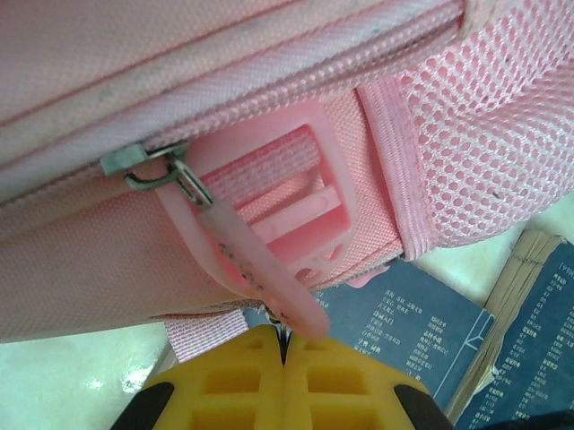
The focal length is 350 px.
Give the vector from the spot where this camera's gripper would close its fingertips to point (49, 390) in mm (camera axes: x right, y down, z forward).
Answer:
(-87, 30, 36)

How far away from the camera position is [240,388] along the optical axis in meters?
0.072

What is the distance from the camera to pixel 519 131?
83 millimetres

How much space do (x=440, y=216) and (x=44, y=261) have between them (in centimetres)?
8.6

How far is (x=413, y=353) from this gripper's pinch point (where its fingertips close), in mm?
95

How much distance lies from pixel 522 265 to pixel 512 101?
12.1cm

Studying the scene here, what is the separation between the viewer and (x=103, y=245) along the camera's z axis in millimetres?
65

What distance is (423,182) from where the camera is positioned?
0.263ft

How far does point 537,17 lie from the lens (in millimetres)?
78

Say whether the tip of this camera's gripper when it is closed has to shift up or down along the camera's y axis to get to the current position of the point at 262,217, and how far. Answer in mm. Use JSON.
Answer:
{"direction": "up", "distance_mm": 34}

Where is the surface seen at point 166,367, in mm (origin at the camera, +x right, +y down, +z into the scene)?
(-45, 59, 137)

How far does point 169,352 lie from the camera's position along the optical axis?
0.139 m

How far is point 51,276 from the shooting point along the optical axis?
2.64 inches

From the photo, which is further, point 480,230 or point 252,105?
point 480,230

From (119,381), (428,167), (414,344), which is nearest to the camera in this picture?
(428,167)

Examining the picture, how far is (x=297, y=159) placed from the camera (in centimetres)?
6.3

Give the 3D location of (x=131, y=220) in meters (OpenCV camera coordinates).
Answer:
(-0.027, 0.001, 0.063)

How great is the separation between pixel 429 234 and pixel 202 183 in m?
0.058

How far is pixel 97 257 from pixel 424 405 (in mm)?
64

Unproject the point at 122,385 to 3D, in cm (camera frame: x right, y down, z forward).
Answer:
(-6.2, 6.5, 13.6)

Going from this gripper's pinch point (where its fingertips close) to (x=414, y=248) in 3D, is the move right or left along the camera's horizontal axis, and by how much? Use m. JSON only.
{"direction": "right", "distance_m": 0.033}

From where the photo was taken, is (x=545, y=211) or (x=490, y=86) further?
(x=545, y=211)

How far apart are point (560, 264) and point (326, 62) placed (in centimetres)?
18.0

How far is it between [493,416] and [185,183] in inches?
7.84

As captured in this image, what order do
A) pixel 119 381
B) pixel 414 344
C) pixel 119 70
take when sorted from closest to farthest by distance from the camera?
pixel 119 70
pixel 119 381
pixel 414 344

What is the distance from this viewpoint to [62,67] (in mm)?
46

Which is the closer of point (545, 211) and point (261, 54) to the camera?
point (261, 54)
